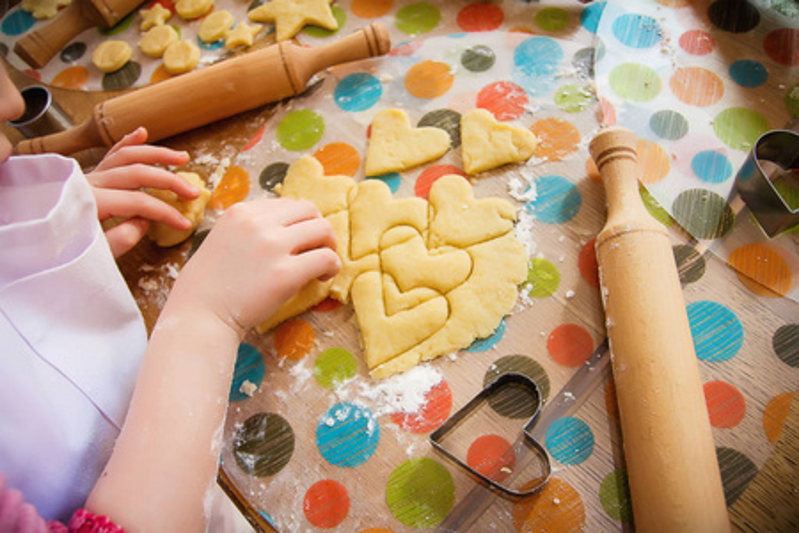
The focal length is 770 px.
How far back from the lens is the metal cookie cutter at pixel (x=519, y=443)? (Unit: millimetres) Close to 422 millimetres.
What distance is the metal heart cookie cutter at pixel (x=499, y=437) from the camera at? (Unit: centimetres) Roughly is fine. Estimated at 43 centimetres.
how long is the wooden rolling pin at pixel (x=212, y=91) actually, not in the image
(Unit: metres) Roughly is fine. I'd guess 0.27 metres.
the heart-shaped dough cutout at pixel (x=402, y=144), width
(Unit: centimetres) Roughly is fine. About 5 centimetres.
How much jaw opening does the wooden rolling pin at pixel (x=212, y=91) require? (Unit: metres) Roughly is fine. I'd put it at 0.03 metres.
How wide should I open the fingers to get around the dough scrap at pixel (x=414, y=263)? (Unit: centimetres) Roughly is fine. roughly 15 centimetres
